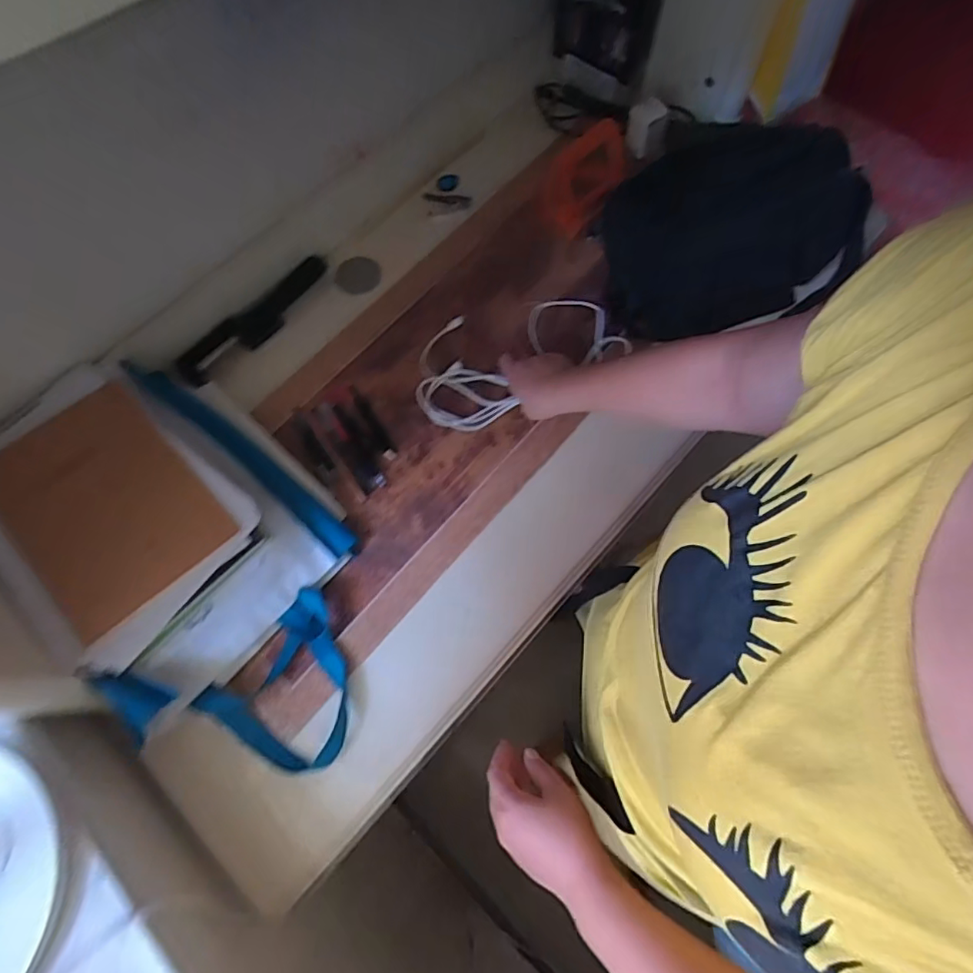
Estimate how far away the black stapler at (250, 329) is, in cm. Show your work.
Edges: (180, 378), (328, 267)
Physical span across the view ≈ 25.6 cm
Span in the image = √((328 − 180)² + (378 − 267)²) = 185 px
Focal length ≈ 550 px
Distance = focal length × physical span ÷ span in the image = 550 × 25.6 ÷ 185 = 76.1 cm
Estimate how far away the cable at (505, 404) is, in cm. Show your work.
Edges: (418, 404), (601, 306)
Physical span across the view ≈ 27.5 cm
Span in the image = √((601 − 418)² + (404 − 306)²) = 208 px
Distance = focal length × physical span ÷ span in the image = 550 × 27.5 ÷ 208 = 72.7 cm
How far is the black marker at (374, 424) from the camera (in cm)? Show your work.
Edges: (351, 388), (392, 458)
Physical span across the view ≈ 10.7 cm
Span in the image = √((392 − 351)² + (458 − 388)²) = 81 px
Distance = focal length × physical span ÷ span in the image = 550 × 10.7 ÷ 81 = 72.7 cm
